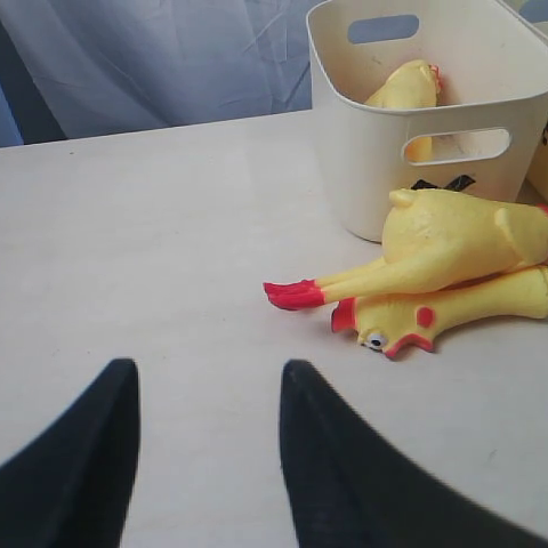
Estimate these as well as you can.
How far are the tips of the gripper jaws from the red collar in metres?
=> 0.414 meters
